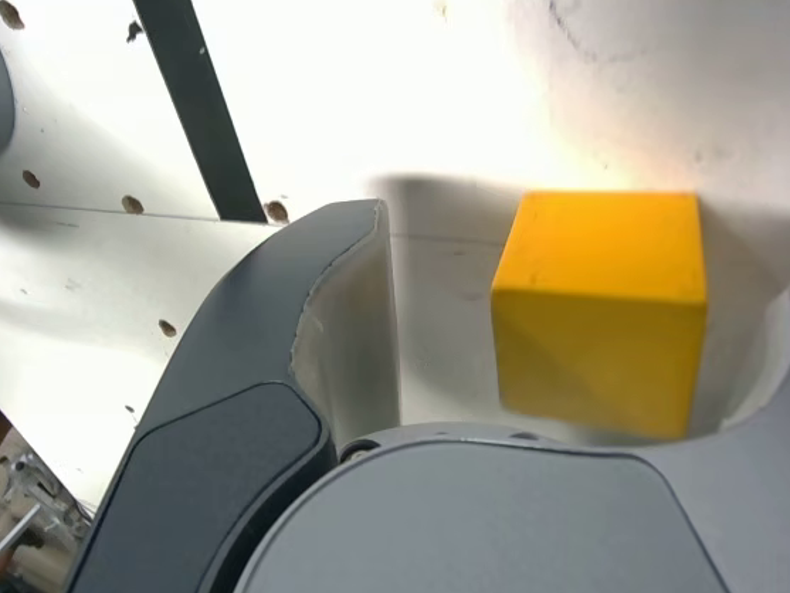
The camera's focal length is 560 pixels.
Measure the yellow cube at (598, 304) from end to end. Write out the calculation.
Physical size ≈ 5.5 cm
Endpoints: (594, 429), (603, 192)
Size in pixels = sqrt((603 - 594)^2 + (429 - 192)^2) = 237 px
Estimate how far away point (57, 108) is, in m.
0.190
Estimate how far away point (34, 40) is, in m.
0.175
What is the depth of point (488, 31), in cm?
12.3
